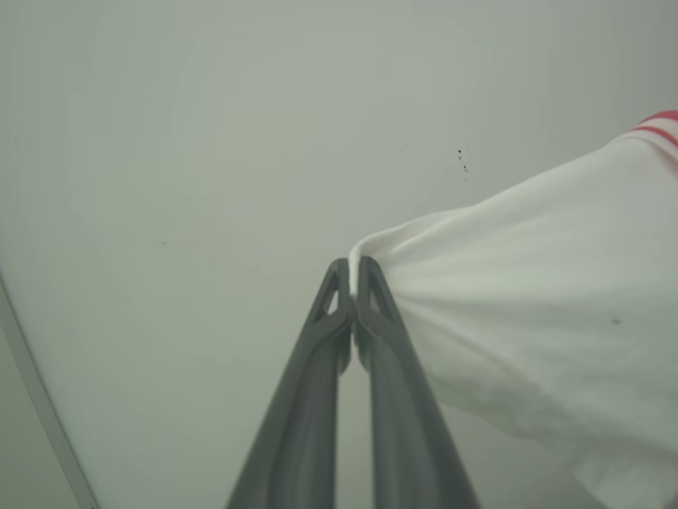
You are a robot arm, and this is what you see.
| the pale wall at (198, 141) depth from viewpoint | 51.7 cm |
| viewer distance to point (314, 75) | 50.6 cm |
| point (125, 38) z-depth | 48.6 cm |
